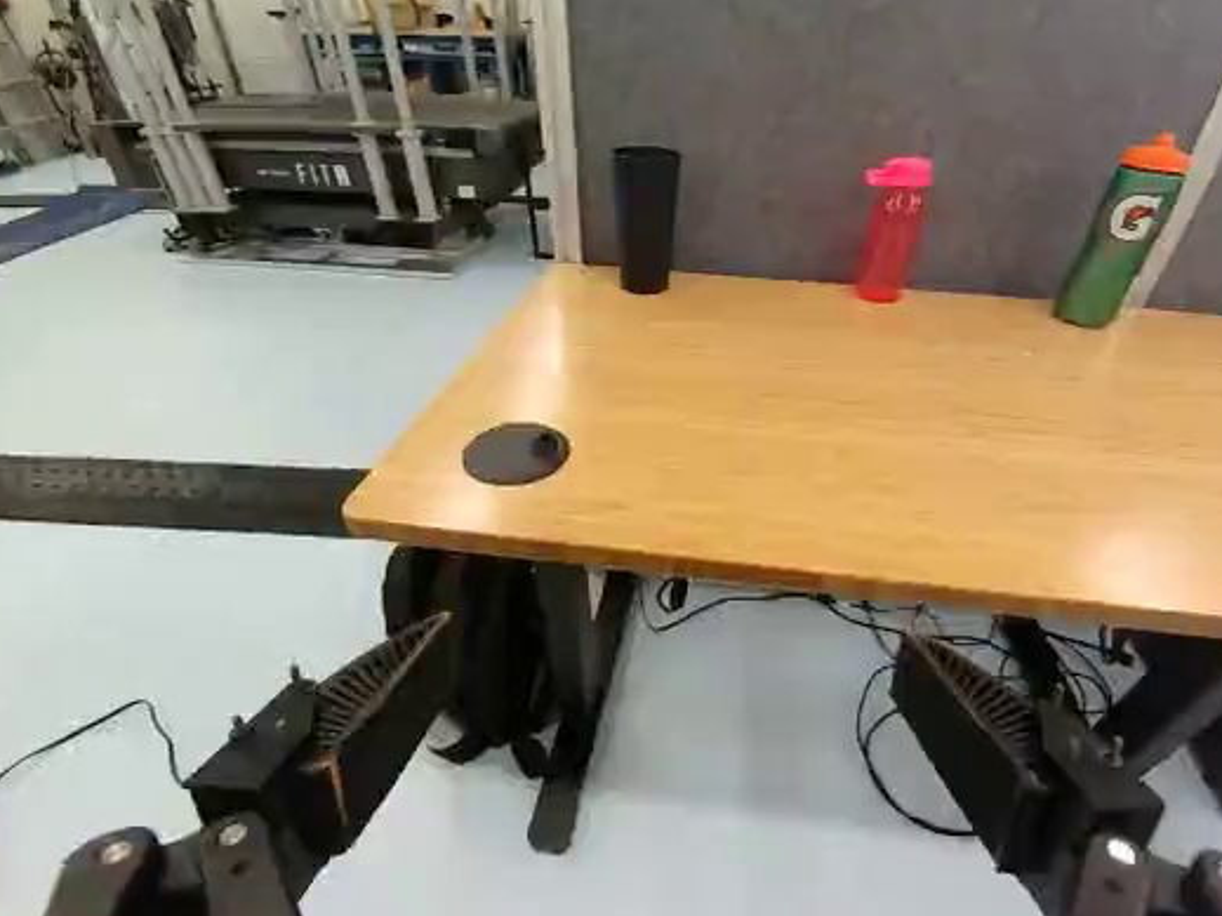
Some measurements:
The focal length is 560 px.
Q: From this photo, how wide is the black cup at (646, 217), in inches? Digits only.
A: 3.0
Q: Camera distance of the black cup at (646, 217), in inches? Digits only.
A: 27.6
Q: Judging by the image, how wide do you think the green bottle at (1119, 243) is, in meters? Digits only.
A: 0.072
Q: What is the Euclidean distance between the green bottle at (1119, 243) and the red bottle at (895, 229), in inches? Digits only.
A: 10.3
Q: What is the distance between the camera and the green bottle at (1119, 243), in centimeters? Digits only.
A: 66.8
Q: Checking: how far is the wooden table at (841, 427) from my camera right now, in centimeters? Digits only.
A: 54.9
